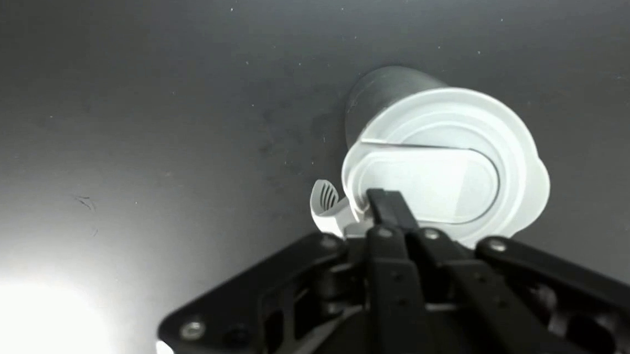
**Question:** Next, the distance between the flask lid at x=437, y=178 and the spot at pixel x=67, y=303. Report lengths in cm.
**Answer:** My estimate is 53.1 cm.

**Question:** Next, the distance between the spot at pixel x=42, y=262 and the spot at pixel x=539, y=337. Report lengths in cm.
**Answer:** My estimate is 58.0 cm.

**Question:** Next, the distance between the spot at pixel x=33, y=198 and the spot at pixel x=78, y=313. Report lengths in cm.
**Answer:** My estimate is 16.1 cm.

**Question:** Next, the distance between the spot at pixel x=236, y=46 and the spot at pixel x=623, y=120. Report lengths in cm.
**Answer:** My estimate is 39.3 cm.

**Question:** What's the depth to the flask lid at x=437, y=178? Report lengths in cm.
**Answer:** It's about 18.1 cm away.

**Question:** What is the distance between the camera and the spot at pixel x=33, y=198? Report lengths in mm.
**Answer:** Roughly 481 mm from the viewpoint.

